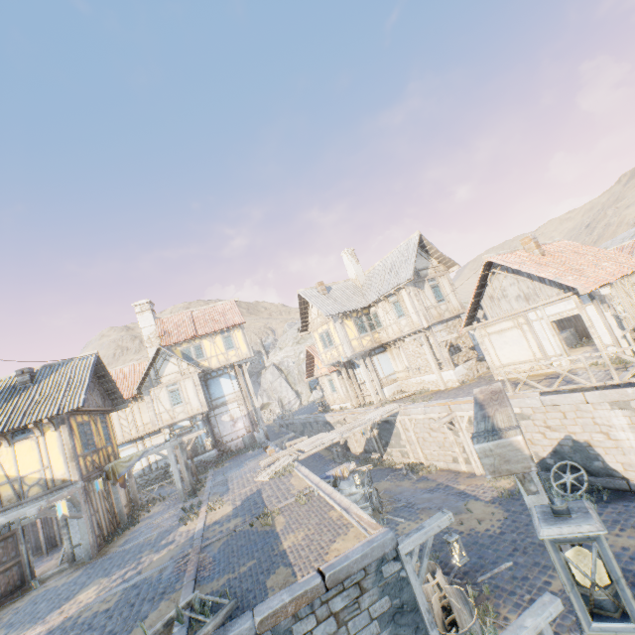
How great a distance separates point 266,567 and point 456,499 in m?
9.50

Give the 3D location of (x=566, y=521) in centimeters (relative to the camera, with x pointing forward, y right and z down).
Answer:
(169, 132, 109)

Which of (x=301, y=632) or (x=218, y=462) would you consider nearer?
(x=301, y=632)

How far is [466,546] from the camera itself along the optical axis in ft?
34.3

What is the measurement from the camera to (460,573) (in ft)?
30.9

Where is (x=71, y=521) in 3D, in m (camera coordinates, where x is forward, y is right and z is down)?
(12.86, -9.95, 8.26)

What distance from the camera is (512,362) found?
52.7ft

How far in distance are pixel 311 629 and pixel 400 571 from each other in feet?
6.73

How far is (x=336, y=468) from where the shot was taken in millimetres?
13070

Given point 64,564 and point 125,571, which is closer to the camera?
point 125,571

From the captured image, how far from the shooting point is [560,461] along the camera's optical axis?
38.7ft

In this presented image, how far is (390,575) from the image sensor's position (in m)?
6.58

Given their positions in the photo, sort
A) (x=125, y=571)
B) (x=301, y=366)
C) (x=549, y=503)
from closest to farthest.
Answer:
(x=549, y=503) < (x=125, y=571) < (x=301, y=366)

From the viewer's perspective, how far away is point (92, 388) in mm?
16922

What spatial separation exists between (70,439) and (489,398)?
16883 mm

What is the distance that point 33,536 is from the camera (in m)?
16.6

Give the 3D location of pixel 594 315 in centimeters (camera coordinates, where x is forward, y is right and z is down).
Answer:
(1281, 1119, -10)

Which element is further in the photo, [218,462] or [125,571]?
[218,462]

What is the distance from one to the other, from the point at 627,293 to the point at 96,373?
26.3 m

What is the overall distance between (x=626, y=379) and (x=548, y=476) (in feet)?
16.2

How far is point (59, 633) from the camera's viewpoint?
7.79 meters

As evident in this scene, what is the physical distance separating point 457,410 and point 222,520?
1109 cm

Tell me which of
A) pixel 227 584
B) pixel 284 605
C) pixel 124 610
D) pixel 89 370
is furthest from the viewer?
pixel 89 370
